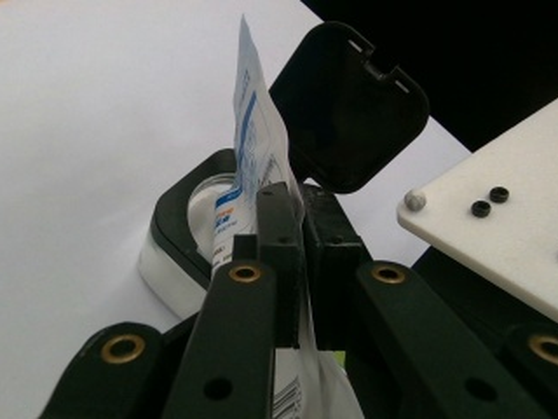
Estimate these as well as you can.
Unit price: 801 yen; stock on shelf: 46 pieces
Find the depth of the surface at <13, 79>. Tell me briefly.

That's 27 centimetres.

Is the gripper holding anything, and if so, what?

It is holding a thin white packet with blue printing on it.

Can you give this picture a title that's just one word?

Gripped

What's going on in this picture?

A black robotic gripper pinches a white printed packet in front of a black-and-white container with an open black lid, with part of a white board off to the right.

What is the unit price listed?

801 yen

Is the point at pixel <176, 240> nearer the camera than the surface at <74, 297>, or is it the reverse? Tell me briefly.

Going with the point at pixel <176, 240>.

